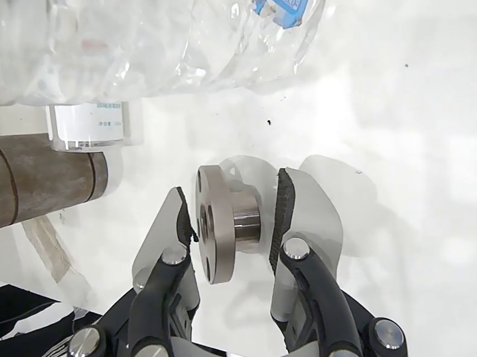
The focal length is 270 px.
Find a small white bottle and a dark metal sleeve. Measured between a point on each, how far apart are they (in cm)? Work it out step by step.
Small white bottle: pixel (94, 122), depth ≈ 14.7 cm
Dark metal sleeve: pixel (26, 175), depth ≈ 14.4 cm
Difference in the image plane ≈ 4.6 cm
Depth difference = 14.7 - 14.4 = 0.3 cm
Distance = sqrt(difference in the image plane^2 + depth difference^2) = sqrt(4.6^2 + 0.3^2) = 4.6 cm
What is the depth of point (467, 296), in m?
0.11
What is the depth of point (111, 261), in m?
0.21
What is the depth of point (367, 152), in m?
0.12
